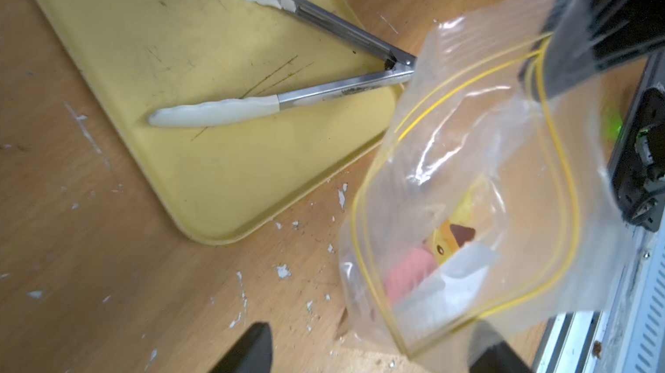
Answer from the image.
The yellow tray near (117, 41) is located 27.9 centimetres from the end effector's fingertips.
